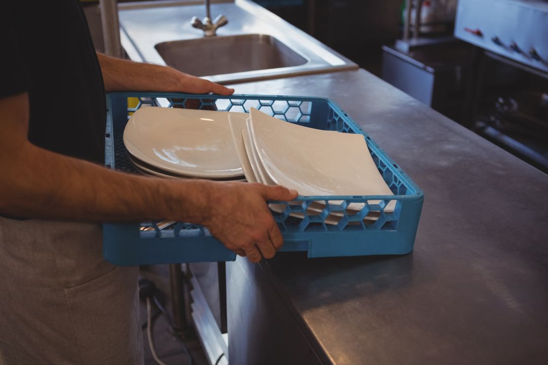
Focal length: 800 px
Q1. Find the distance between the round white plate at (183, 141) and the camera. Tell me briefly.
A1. Roughly 1.41 metres from the viewpoint.

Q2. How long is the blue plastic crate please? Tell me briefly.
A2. Roughly 0.48 metres.

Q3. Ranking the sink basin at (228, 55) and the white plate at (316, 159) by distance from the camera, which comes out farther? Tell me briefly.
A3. That's the sink basin.

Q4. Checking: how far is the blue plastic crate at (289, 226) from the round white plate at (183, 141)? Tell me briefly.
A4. I get 0.31 metres.

